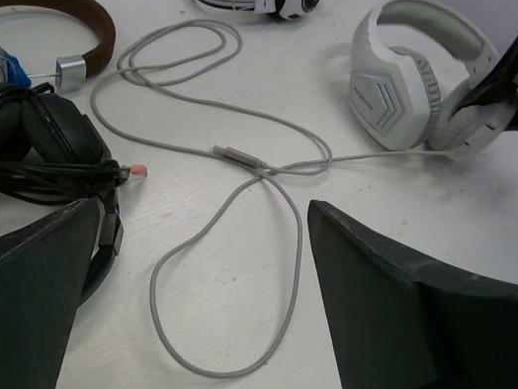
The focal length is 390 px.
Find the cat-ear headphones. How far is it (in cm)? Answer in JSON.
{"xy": [396, 102], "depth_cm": 40.5}
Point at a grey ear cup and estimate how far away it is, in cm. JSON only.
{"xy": [430, 81], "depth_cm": 39.9}
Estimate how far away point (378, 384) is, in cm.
8.6
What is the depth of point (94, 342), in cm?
26.6
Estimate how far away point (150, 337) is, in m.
0.277
